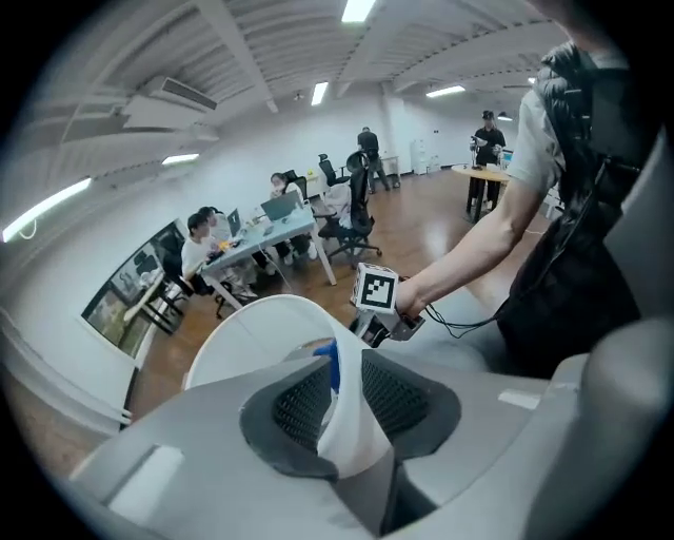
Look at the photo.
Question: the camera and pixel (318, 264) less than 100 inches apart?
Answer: Yes

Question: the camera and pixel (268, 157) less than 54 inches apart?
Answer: No

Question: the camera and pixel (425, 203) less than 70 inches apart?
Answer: No

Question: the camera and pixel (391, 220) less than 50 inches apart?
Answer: No

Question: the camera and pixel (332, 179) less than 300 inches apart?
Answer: Yes

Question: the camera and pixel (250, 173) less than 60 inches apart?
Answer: No

